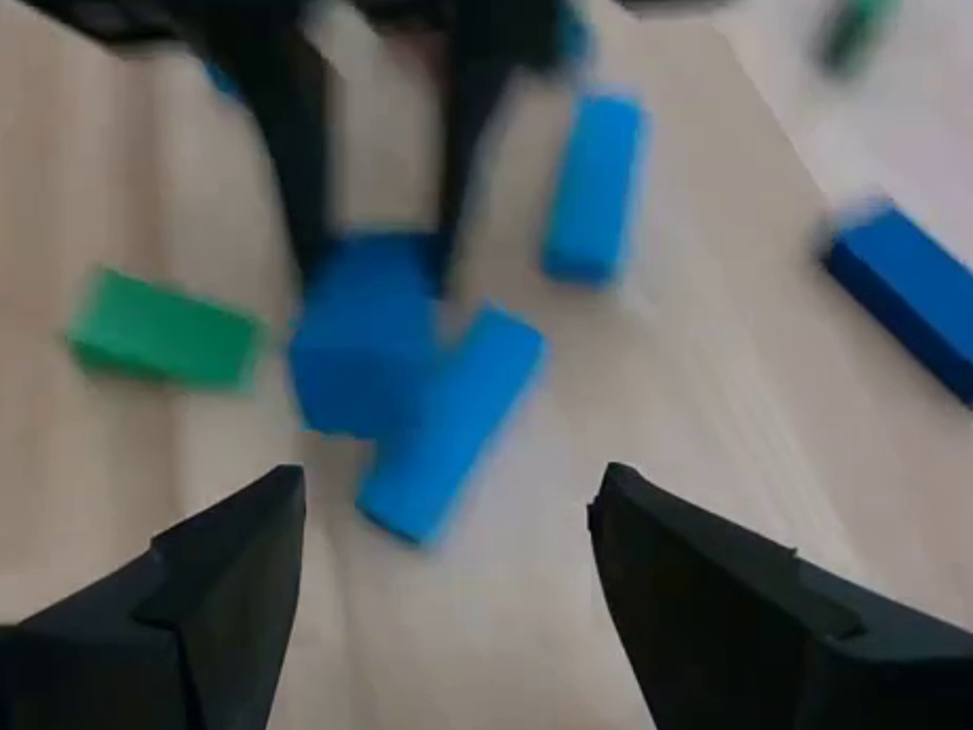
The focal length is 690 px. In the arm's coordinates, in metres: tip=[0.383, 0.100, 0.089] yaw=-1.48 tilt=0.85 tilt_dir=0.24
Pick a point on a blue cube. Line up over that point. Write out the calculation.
Blue cube: pixel (361, 344)
Where the gripper would land: (483, 593)
Offset right in the image ~ -0.020 m
Offset up in the image ~ 0.042 m
Image right, in the arm's axes = (cos(yaw), sin(yaw)) = (cos(-1.48), sin(-1.48)) = (0.091, -0.996)
Image up, in the arm's axes = (-sin(yaw), cos(yaw)) = (0.996, 0.091)
Move = offset right * image right + offset up * image up = -0.020 * (0.091, -0.996) + 0.042 * (0.996, 0.091) = (0.040, 0.024) m
Target = tip + move = (0.383, 0.100) + (0.040, 0.024) = (0.423, 0.124) m
Distance to move = sqrt(0.040**2 + 0.024**2) = 0.047 m
Already lined up (within 0.02 m)? 0.047 >= 0.02, so no
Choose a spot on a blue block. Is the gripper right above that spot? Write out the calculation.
Blue block: pixel (427, 454)
Where the gripper would land: (483, 593)
Offset right in the image ~ -0.013 m
Offset up in the image ~ 0.037 m
Image right, in the arm's axes = (cos(yaw), sin(yaw)) = (cos(-1.48), sin(-1.48)) = (0.091, -0.996)
Image up, in the arm's axes = (-sin(yaw), cos(yaw)) = (0.996, 0.091)
Move = offset right * image right + offset up * image up = -0.013 * (0.091, -0.996) + 0.037 * (0.996, 0.091) = (0.036, 0.016) m
Target = tip + move = (0.383, 0.100) + (0.036, 0.016) = (0.419, 0.116) m
Distance to move = sqrt(0.036**2 + 0.016**2) = 0.039 m
Lined up (within 0.02 m)? 0.039 >= 0.02, so no
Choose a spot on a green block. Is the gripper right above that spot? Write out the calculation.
Green block: pixel (150, 334)
Where the gripper would land: (483, 593)
Offset right in the image ~ -0.103 m
Offset up in the image ~ 0.082 m
Image right, in the arm's axes = (cos(yaw), sin(yaw)) = (cos(-1.48), sin(-1.48)) = (0.091, -0.996)
Image up, in the arm's axes = (-sin(yaw), cos(yaw)) = (0.996, 0.091)
Move = offset right * image right + offset up * image up = -0.103 * (0.091, -0.996) + 0.082 * (0.996, 0.091) = (0.072, 0.110) m
Target = tip + move = (0.383, 0.100) + (0.072, 0.110) = (0.455, 0.210) m
Distance to move = sqrt(0.072**2 + 0.110**2) = 0.131 m
Lined up (within 0.02 m)? 0.131 >= 0.02, so no
